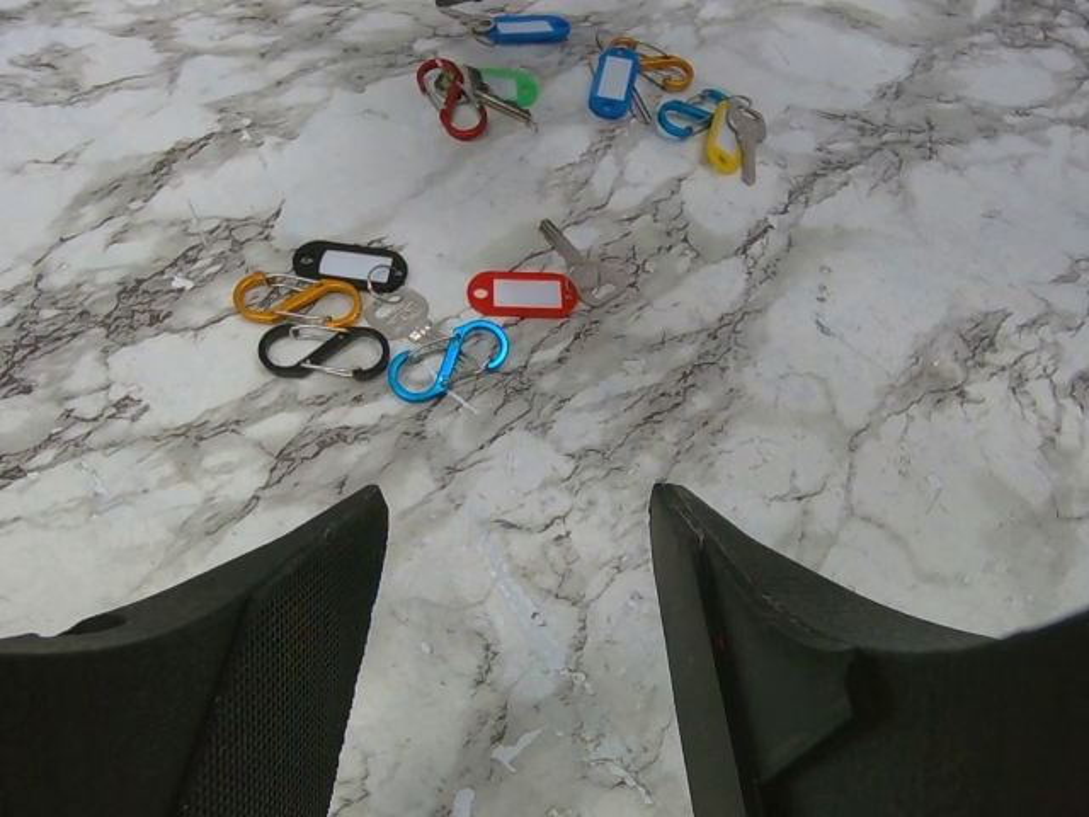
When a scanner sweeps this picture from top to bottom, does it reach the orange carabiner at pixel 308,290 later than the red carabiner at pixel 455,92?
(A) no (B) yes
(B) yes
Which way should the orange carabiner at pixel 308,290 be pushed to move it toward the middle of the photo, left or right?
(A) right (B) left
(A) right
